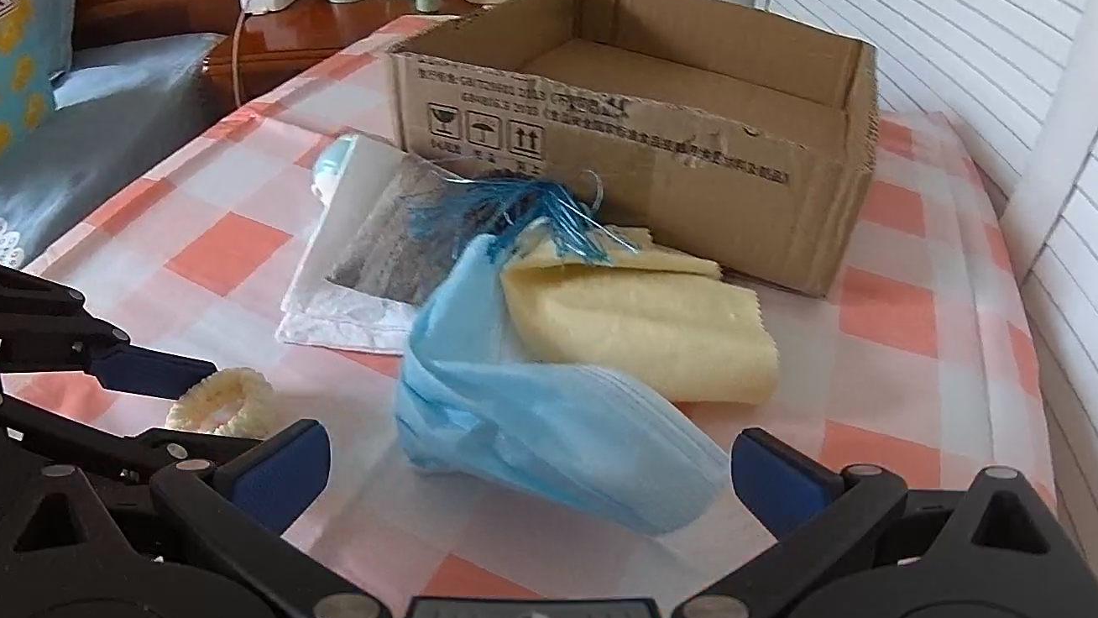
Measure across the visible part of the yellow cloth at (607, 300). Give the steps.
Physical size ~ 10.9 cm
Edge pixels: (507, 268), (778, 355)
Size in pixels = sqrt((778 - 507)**2 + (355 - 268)**2) = 285 px
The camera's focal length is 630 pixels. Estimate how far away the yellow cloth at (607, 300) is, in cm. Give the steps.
Depth = focal length * physical size / size in pixels = 630 * 10.9 / 285 = 24.1 cm
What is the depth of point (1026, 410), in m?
0.235
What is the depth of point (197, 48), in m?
0.765
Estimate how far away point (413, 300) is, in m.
0.270
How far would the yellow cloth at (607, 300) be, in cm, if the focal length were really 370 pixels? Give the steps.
Depth = focal length * physical size / size in pixels = 370 * 10.9 / 285 = 14.2 cm
